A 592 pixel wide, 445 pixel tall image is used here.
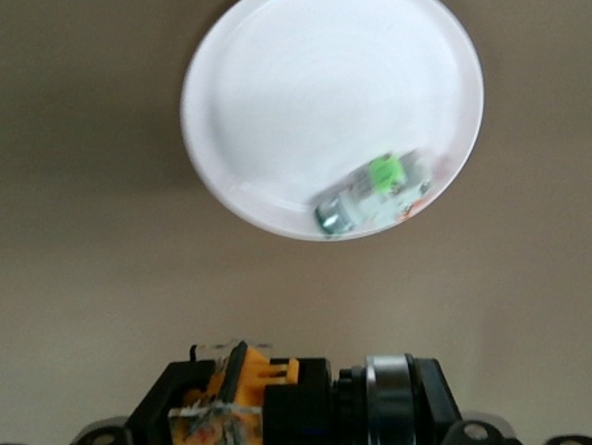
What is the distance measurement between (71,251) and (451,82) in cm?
30.0

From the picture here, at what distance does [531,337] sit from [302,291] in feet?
0.78

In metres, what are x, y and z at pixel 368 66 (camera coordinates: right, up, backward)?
(0.045, 0.095, -0.301)

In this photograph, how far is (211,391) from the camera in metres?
0.13

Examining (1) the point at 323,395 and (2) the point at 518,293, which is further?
(2) the point at 518,293

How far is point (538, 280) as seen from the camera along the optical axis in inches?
16.84

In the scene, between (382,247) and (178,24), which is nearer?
(178,24)

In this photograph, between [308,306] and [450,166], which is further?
[308,306]

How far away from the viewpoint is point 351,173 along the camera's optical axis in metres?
0.35

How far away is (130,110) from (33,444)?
42.2 centimetres

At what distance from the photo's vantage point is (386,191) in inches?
12.63

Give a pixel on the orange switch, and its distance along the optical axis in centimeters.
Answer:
[237,420], 12.8 centimeters

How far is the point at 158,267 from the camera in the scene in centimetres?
40.5

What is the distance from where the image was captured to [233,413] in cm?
12.8

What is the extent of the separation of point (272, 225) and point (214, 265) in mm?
74

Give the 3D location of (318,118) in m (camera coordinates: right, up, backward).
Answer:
(0.015, 0.067, -0.322)

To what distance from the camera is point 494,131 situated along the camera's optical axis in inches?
13.09

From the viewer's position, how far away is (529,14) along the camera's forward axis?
28.3 cm
